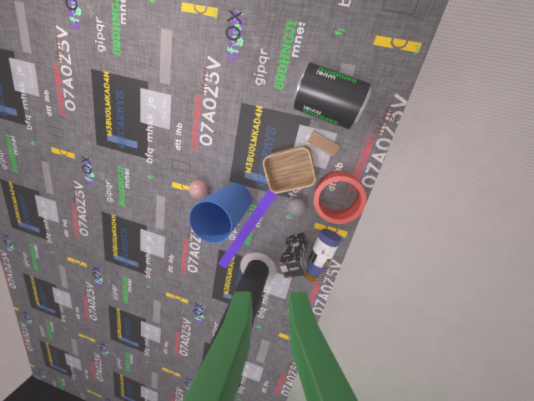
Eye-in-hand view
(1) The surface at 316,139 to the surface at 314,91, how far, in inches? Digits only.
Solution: 3.9
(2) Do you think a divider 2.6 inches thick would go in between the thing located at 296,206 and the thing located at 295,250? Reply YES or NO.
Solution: NO
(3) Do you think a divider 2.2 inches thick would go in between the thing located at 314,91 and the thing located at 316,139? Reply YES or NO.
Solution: NO
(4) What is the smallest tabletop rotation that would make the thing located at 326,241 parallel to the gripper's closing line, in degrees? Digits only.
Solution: 72
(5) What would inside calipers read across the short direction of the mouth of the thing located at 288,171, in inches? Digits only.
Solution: 2.7
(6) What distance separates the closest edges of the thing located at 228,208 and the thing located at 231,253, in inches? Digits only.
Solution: 0.5
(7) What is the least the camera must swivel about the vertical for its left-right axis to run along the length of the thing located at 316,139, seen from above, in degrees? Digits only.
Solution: 28
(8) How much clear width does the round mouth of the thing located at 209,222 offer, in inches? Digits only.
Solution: 3.0
